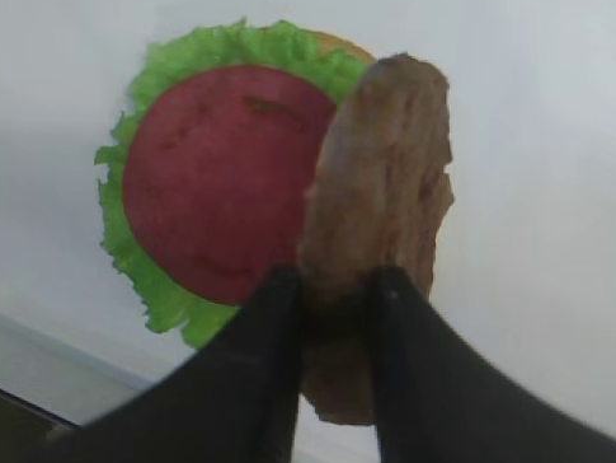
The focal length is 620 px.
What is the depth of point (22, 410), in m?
0.251
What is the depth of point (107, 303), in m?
0.248
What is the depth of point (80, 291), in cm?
24.9
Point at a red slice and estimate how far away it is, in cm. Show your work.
Position in the image: (225, 149)
Endpoints: (190, 289), (249, 66)
Size in pixels = √((249 - 190)² + (289 - 66)²) = 231 px
True size ≈ 8.2 cm
Distance = focal length × true size / size in pixels = 620 × 8.2 / 231 = 22.0 cm
